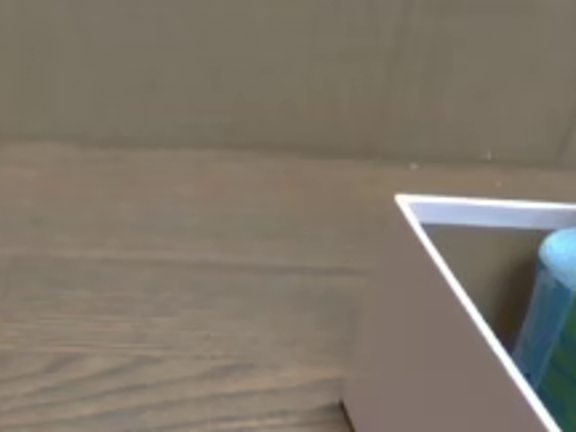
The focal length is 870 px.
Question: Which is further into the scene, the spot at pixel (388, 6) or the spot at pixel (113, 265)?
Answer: the spot at pixel (388, 6)

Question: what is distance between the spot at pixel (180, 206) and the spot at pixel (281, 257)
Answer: 0.077 m

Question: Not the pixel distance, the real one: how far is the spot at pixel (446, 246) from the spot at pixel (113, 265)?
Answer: 0.194 m

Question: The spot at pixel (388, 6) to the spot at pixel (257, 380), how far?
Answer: 0.309 m

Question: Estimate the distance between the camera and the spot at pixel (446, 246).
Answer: 0.347 m

